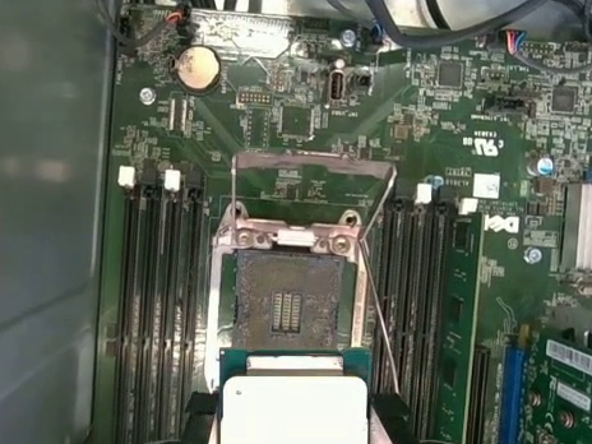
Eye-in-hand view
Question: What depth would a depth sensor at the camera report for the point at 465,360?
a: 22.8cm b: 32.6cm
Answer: a: 22.8cm

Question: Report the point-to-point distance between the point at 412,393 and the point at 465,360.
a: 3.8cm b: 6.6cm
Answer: a: 3.8cm

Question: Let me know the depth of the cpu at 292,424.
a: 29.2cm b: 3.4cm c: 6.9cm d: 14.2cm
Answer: d: 14.2cm

